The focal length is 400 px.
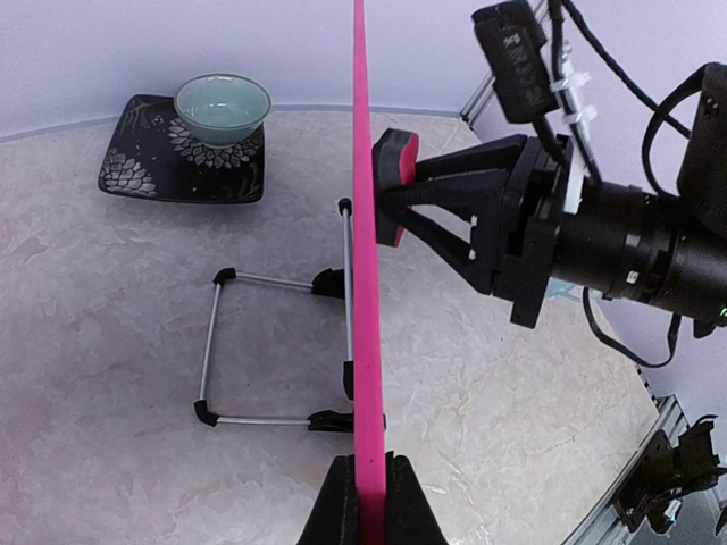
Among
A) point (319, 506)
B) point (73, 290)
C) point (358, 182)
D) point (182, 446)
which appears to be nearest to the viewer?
point (319, 506)

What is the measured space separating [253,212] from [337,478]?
40.7 cm

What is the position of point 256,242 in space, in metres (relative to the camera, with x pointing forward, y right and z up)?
(0.429, -0.119, 0.034)

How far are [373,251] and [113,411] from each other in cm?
29.9

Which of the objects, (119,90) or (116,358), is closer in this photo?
(116,358)

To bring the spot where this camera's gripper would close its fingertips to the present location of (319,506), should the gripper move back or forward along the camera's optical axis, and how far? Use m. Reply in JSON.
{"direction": "back", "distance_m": 0.024}

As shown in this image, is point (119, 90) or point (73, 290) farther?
point (119, 90)

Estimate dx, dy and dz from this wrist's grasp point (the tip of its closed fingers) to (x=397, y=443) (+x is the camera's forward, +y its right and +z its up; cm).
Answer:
(26.6, 3.0, -11.2)

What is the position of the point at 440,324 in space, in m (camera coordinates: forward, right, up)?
(0.462, 0.088, -0.060)

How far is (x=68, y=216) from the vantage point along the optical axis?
352mm

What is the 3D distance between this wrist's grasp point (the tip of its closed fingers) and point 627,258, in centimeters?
14.7

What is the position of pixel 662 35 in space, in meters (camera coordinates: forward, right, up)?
(0.457, 0.500, 0.398)

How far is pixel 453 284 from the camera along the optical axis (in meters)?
0.508

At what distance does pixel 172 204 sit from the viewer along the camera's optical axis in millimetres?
413

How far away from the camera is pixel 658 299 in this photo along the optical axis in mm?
158

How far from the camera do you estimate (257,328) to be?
14.75 inches

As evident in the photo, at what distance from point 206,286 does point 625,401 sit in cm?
61.4

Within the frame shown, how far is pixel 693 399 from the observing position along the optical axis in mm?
548

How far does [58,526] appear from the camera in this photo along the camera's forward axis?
204 mm

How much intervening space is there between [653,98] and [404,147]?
60.1 cm

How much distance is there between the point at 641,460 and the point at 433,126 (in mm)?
684

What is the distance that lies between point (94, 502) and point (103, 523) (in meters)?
0.019

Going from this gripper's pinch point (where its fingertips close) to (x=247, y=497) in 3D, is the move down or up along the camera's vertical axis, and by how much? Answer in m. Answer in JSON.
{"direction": "down", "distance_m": 0.133}

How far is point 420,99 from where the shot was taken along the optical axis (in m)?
0.753

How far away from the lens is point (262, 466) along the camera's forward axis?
0.304m

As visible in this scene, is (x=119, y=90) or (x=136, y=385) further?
(x=119, y=90)

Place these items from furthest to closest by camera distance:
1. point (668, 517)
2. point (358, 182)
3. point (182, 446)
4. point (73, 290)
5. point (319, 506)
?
point (668, 517), point (73, 290), point (182, 446), point (358, 182), point (319, 506)
